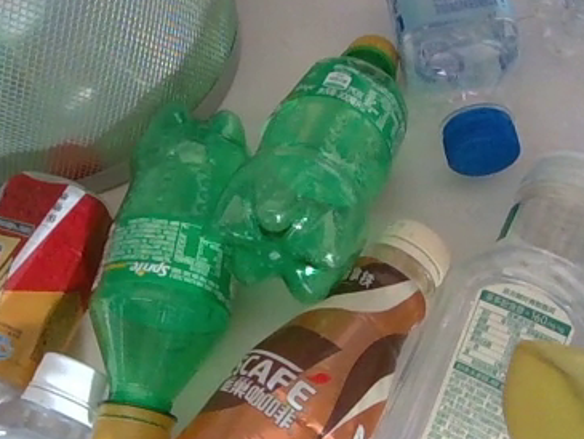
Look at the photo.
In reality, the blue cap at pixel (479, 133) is 1.3 inches wide.
